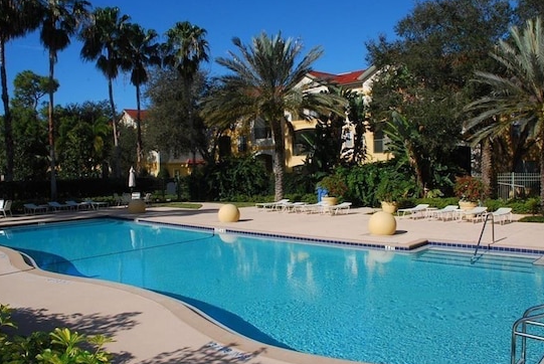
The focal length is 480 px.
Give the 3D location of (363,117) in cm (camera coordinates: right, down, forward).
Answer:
(507, -359, 2617)

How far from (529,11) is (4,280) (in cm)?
2155

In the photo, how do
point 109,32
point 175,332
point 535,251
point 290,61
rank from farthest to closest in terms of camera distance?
1. point 109,32
2. point 290,61
3. point 535,251
4. point 175,332

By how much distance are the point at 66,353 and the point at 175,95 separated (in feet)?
111

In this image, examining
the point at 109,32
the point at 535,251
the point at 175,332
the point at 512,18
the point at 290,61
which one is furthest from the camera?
the point at 109,32

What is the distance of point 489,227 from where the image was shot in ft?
51.1

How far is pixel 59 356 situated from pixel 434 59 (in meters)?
21.1

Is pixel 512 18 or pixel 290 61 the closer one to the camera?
pixel 512 18

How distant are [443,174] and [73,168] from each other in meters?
32.1

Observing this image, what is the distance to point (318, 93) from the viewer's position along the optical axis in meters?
25.1

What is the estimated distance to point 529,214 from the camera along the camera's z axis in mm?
19023

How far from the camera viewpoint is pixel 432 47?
21.3m

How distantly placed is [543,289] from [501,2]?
1583 centimetres

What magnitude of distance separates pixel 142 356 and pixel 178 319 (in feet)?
4.51

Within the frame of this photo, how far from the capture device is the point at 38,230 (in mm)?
19876

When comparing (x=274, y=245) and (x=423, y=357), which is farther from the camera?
(x=274, y=245)

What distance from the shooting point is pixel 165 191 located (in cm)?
3957

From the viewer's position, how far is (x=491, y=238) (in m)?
13.2

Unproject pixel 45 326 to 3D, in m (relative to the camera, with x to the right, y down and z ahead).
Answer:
(-2.98, 1.90, 6.42)

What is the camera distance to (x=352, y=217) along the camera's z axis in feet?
65.8

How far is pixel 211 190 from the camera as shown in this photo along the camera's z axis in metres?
31.3

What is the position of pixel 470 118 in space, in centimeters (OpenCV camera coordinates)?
(863, -278, 2047)

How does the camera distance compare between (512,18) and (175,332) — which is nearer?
(175,332)
